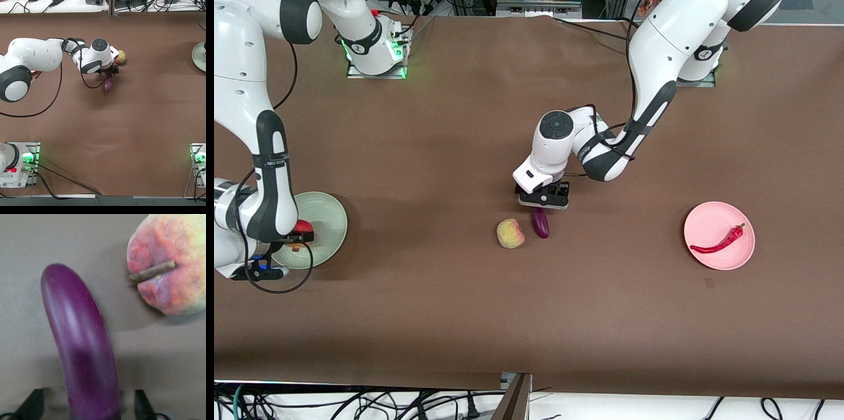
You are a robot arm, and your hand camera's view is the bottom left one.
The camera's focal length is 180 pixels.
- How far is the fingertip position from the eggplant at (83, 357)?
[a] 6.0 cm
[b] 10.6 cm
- [a]
